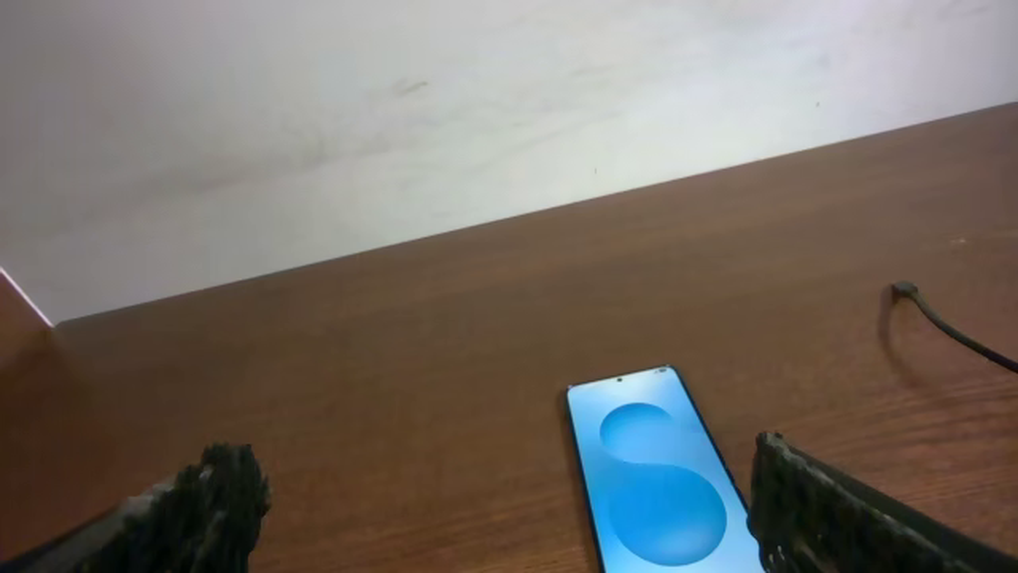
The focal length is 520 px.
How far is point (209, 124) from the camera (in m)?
0.550
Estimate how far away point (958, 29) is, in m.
0.562
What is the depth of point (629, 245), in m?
0.508
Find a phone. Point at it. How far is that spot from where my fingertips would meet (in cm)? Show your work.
Where the fingertips would meet: pixel (504, 470), depth ≈ 9.5 cm
Phone: pixel (665, 502), depth ≈ 26.0 cm
Ahead = object depth - fingertip depth = 26.0 - 9.5 = 16.5 cm
Right of the fingertips ≈ 8.0 cm
Down from the fingertips ≈ 7.4 cm
Distance = sqrt(ahead^2 + right^2 + down^2) = sqrt(16.5^2 + 8.0^2 + 7.4^2) = 19.8 cm
